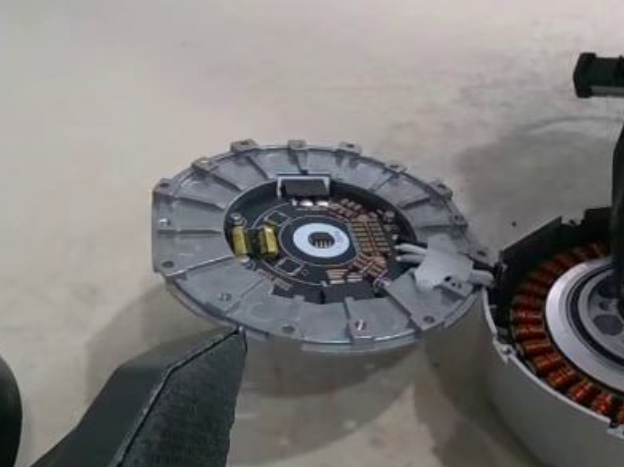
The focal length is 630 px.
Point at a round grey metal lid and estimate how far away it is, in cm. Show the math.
Location: (318, 247)
Edge pixels: (154, 236), (486, 258)
Span in the image = sqrt((486 - 154)^2 + (258 - 236)^2) = 333 px
Actual span: about 8.8 cm
Distance = focal length * actual span / span in the image = 630 * 8.8 / 333 = 16.6 cm
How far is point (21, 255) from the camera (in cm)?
23.5
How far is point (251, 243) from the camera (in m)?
0.17
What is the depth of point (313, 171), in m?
0.19
